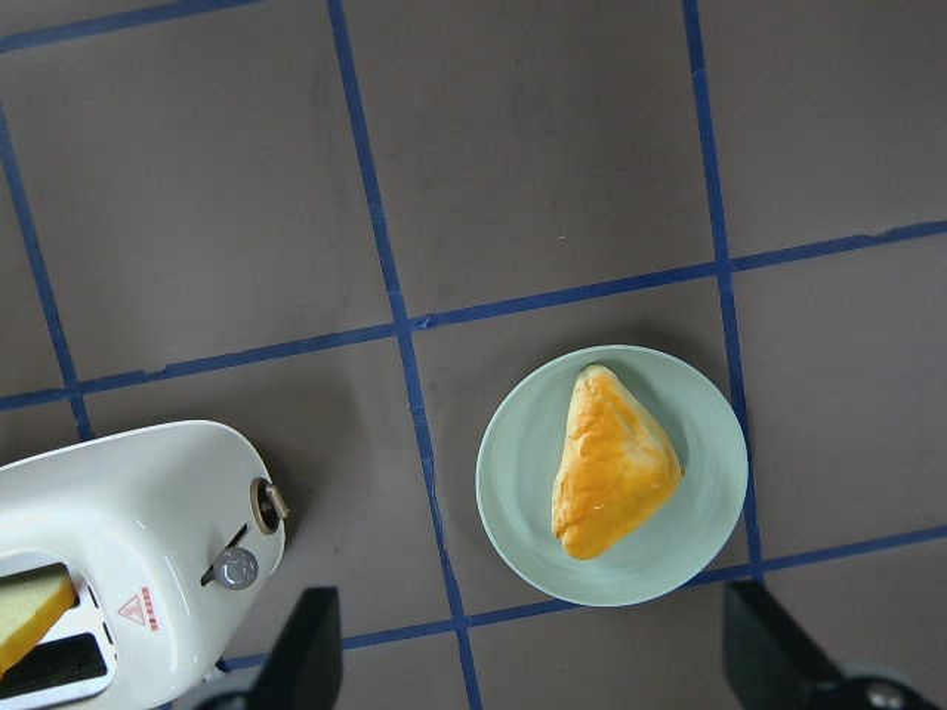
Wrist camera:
Distance between end-effector fingertips and the small lever knob seen at (236, 568)?
27.1 centimeters
